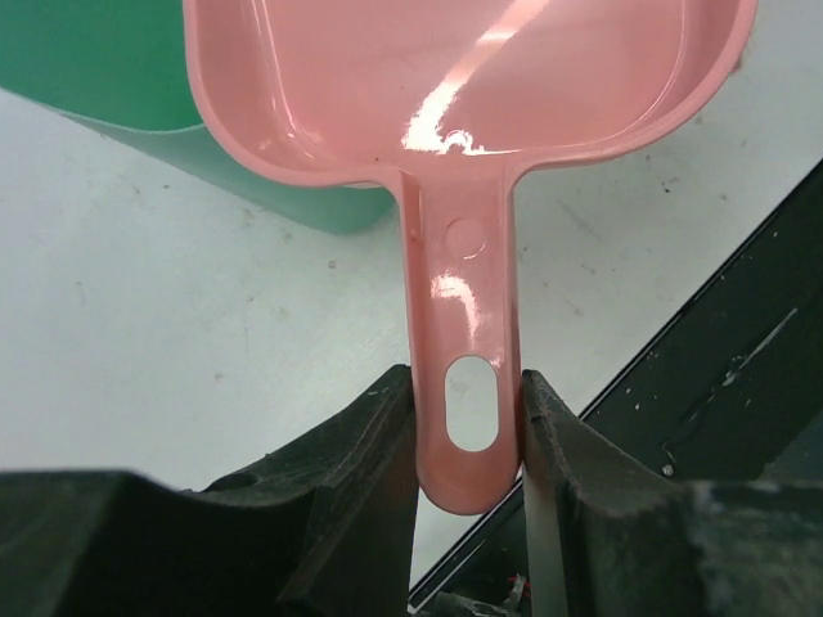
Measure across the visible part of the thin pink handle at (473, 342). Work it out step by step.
Physical size ≈ 2.5 cm
Endpoints: (410, 347), (517, 340)
Size in the image = √((517 - 410)² + (347 - 340)²) = 107 px
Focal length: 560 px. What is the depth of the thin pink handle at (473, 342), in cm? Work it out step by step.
Depth = focal length × physical size / size in the image = 560 × 2.5 / 107 = 13.1 cm
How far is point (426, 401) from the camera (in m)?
0.12
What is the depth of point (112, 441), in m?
0.48
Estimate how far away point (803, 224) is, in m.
0.46
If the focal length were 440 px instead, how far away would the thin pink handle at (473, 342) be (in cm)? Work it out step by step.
Depth = focal length × physical size / size in the image = 440 × 2.5 / 107 = 10.3 cm
